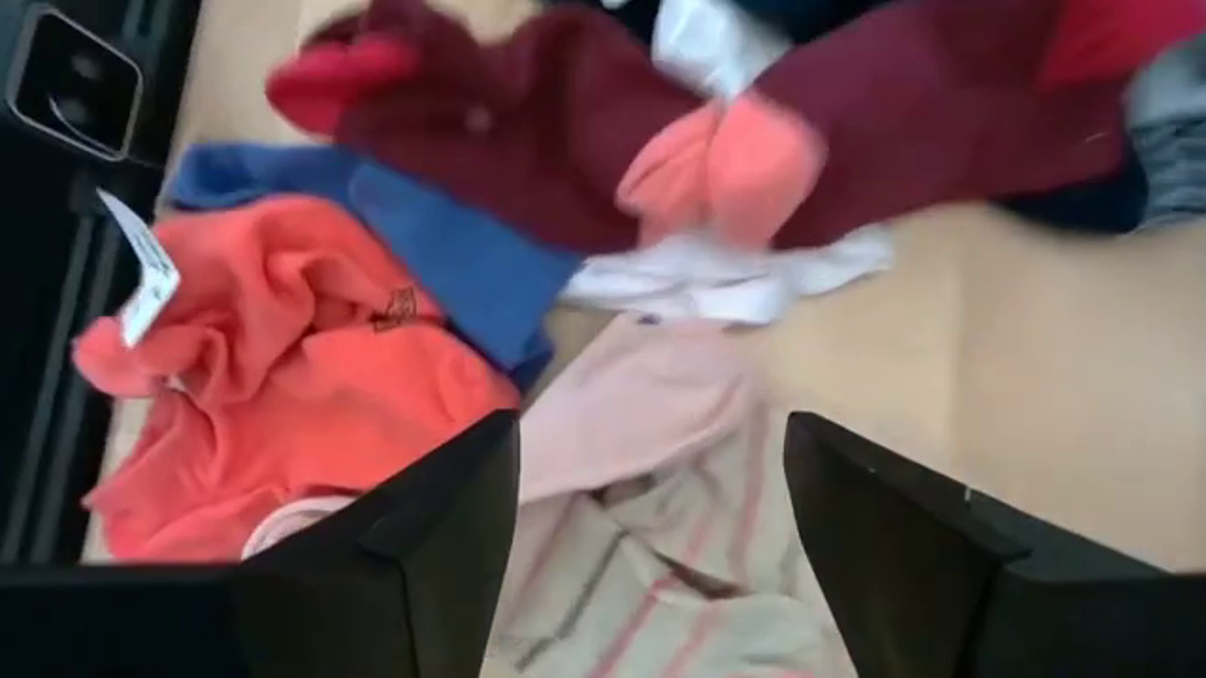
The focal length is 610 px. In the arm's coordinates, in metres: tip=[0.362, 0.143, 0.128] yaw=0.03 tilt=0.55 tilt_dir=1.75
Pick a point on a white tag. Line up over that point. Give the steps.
White tag: pixel (149, 290)
Going straight down, the gripper lands at: (660, 446)
Gap right in the image ≈ -0.165 m
Gap up in the image ≈ 0.050 m
Image right, in the arm's axes = (cos(yaw), sin(yaw)) = (cos(0.03), sin(0.03)) = (1.000, 0.030)
Image up, in the arm's axes = (-sin(yaw), cos(yaw)) = (-0.030, 1.000)
Move = gap right × image right + gap up × image up = -0.165 × (1.000, 0.030) + 0.050 × (-0.030, 1.000) = (-0.167, 0.045) m
New position = tip + move = (0.362, 0.143) + (-0.167, 0.045) = (0.195, 0.188) m
Distance to move = √((-0.167)² + 0.045²) = 0.173 m
Lined up before the move (within 0.02 m)? 0.173 ≥ 0.02, so no
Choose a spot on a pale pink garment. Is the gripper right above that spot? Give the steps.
Pale pink garment: pixel (632, 424)
Going straight down, the gripper lands at: (660, 446)
Gap right in the image ≈ -0.010 m
Gap up in the image ≈ 0.008 m
Image right, in the arm's axes = (cos(yaw), sin(yaw)) = (cos(0.03), sin(0.03)) = (1.000, 0.030)
Image up, in the arm's axes = (-sin(yaw), cos(yaw)) = (-0.030, 1.000)
Move = gap right × image right + gap up × image up = -0.010 × (1.000, 0.030) + 0.008 × (-0.030, 1.000) = (-0.010, 0.008) m
New position = tip + move = (0.362, 0.143) + (-0.010, 0.008) = (0.352, 0.151) m
Distance to move = √((-0.010)² + 0.008²) = 0.013 m
Lined up (within 0.02 m)? 0.013 < 0.02, so yes
